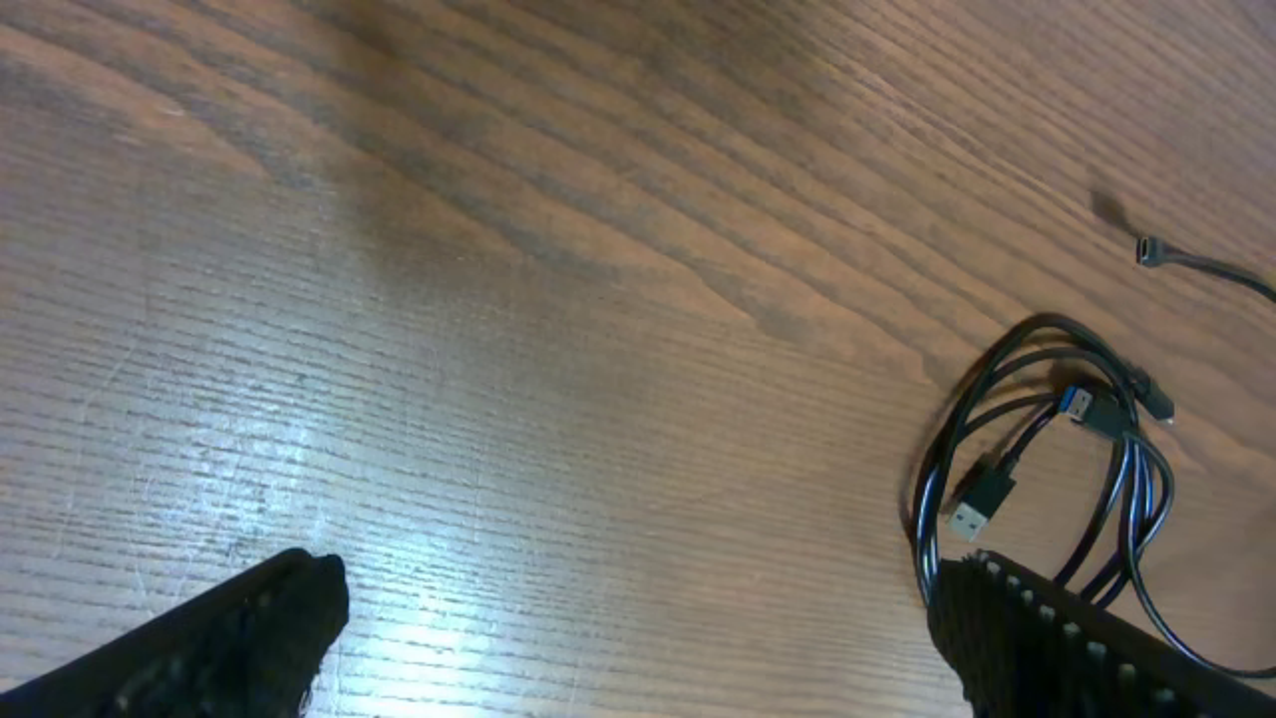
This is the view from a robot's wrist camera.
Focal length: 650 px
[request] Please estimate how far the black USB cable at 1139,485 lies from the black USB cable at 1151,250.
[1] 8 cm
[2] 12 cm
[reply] 2
